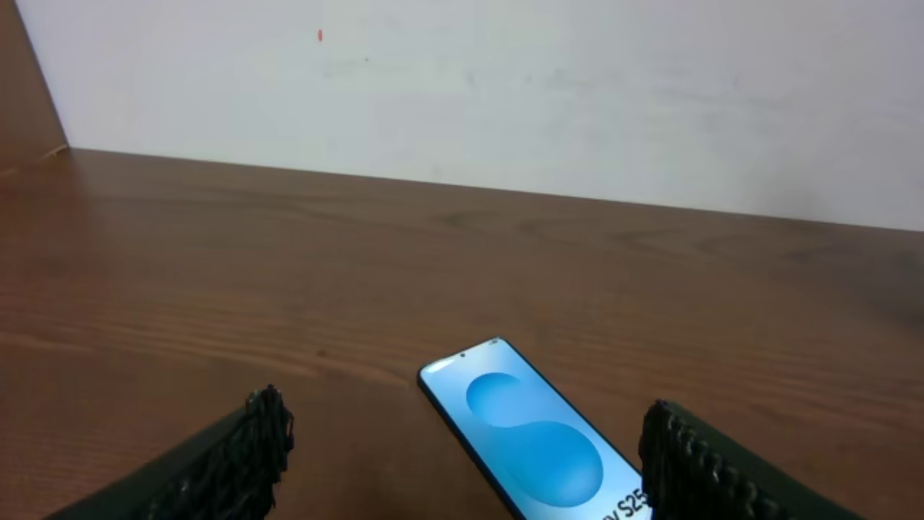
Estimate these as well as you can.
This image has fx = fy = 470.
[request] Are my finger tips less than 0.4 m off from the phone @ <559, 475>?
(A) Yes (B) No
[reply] (A)
